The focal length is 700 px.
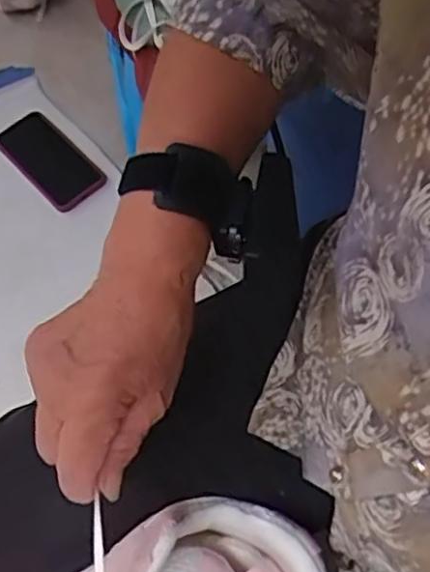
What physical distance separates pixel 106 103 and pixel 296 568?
84.9cm

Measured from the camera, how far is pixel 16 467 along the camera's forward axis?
1.461 feet

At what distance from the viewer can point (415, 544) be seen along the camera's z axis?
334 millimetres

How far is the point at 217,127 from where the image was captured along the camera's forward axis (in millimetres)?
354

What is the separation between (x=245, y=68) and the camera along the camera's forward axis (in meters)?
0.35

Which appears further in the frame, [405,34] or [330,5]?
[330,5]

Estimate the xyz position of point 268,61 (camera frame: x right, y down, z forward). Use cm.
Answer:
(2.8, -11.7, 35.4)

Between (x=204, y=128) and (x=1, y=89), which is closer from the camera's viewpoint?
(x=204, y=128)

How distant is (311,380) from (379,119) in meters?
0.16

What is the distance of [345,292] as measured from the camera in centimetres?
32.0

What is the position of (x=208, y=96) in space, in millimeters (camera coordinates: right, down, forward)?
(-3, -96, 347)

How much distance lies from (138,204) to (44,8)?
89.8 centimetres

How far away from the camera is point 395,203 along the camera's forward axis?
283 millimetres

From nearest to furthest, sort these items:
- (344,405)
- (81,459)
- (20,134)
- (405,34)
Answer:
1. (405,34)
2. (81,459)
3. (344,405)
4. (20,134)

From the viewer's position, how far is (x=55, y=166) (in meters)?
0.98

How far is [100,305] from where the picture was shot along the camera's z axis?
1.144 feet

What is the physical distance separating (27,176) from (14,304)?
7.11 inches

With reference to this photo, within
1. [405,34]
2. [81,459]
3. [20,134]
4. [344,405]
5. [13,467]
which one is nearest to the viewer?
[405,34]

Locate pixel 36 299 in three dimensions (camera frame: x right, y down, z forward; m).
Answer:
(-0.243, 0.017, 0.951)

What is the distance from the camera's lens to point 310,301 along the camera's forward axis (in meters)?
0.42

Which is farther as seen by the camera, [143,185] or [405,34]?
[143,185]

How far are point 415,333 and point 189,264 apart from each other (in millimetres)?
120

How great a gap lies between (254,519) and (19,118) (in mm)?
795
